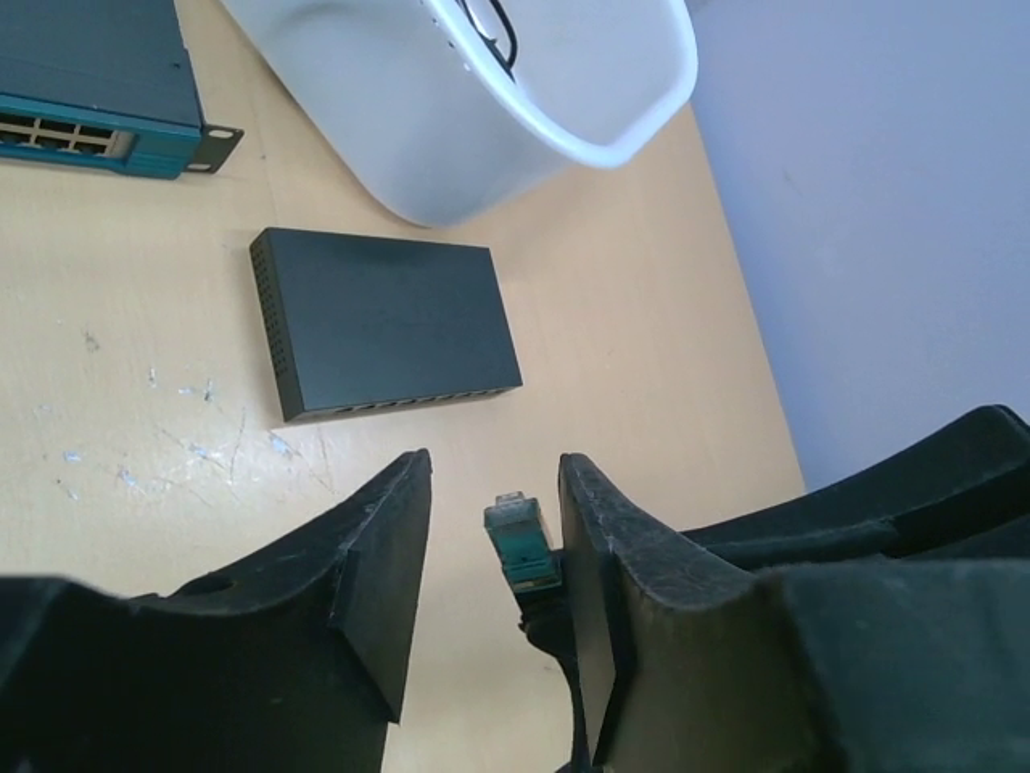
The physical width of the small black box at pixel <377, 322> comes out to 10.0 centimetres.
